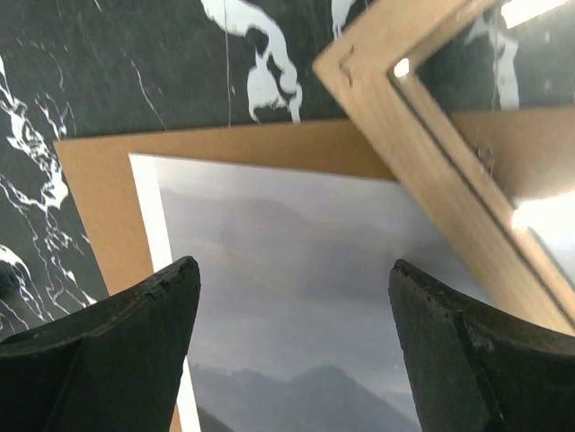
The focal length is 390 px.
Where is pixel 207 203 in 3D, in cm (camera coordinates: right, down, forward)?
(-3.6, -0.5, 17.5)

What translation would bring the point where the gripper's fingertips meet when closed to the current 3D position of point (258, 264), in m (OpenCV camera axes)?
(-0.015, 0.003, 0.029)

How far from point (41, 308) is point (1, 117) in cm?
12.9

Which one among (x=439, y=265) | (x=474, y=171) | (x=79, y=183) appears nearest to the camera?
(x=474, y=171)

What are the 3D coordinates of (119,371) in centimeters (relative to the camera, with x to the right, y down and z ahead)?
(-3.6, 3.3, 8.4)

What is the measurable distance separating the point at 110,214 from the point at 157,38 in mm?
93

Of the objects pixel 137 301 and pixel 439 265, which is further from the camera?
pixel 439 265

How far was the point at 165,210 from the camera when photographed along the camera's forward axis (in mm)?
186

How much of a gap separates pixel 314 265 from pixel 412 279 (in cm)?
5.4

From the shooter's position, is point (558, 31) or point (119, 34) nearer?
point (558, 31)

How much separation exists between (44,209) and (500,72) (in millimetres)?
229

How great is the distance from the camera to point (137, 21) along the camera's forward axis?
0.501ft

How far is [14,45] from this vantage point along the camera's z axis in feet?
0.591

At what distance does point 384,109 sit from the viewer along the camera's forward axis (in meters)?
0.115

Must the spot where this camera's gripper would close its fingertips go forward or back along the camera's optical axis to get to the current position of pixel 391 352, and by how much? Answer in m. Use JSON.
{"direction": "forward", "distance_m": 0.020}

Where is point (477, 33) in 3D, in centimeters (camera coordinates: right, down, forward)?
(5.6, -5.4, 11.3)

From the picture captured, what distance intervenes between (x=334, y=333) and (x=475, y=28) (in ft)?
0.429

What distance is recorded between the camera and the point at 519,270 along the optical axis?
132 millimetres

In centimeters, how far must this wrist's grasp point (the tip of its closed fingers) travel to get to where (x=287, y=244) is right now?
2.0

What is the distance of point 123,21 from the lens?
0.155m

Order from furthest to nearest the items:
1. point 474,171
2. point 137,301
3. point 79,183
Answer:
point 79,183, point 474,171, point 137,301

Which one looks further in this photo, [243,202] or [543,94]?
[243,202]

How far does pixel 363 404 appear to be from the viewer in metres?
0.187

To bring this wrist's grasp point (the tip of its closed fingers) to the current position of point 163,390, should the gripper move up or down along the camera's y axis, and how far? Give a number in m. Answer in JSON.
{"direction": "down", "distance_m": 0.030}

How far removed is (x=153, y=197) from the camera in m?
0.186

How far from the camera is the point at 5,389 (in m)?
0.053

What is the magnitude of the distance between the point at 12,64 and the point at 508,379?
22.9cm
